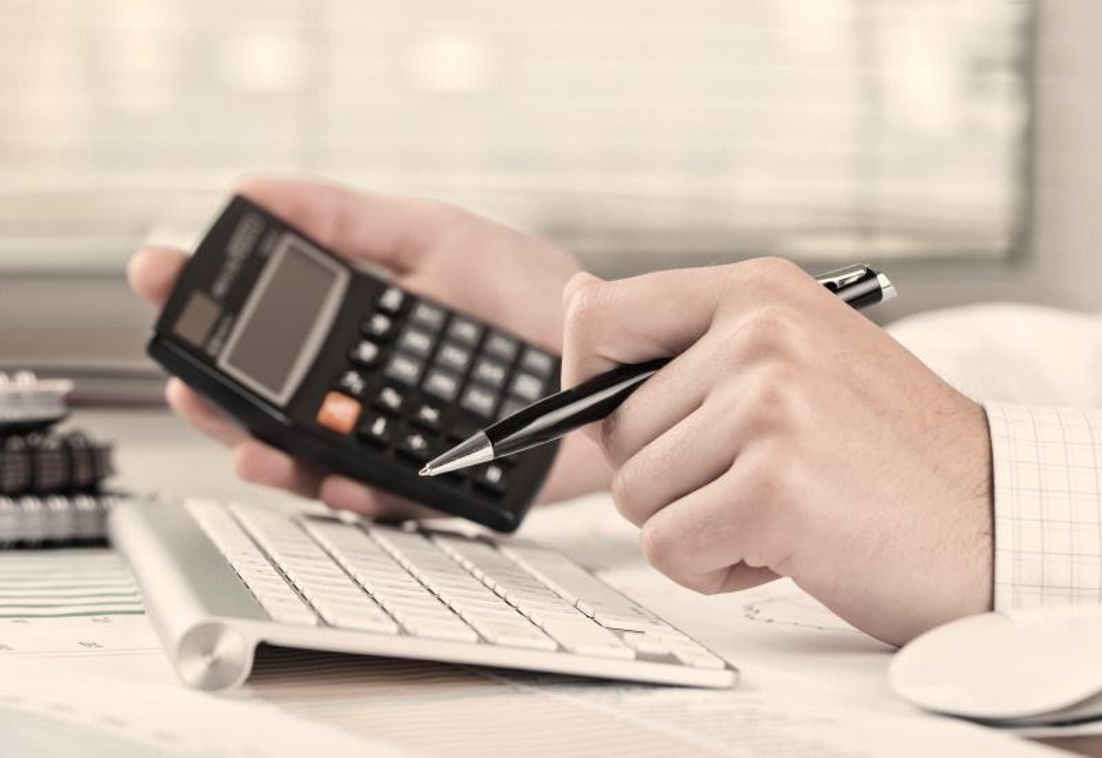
How far from the camera would you say the computer keyboard seen at <382, 600> is?
[A] 0.922 meters [B] 0.554 meters
=> [B]
Please compute the straight-line distance between the computer keyboard seen at <382, 600> and the black ballpoint pen seen at <615, 390>.
[A] 0.090 meters [B] 0.514 meters [C] 0.160 meters [D] 0.287 meters
=> [A]
Report the depth value at the black ballpoint pen seen at <615, 390>.
[A] 0.592 meters [B] 0.948 meters
=> [A]
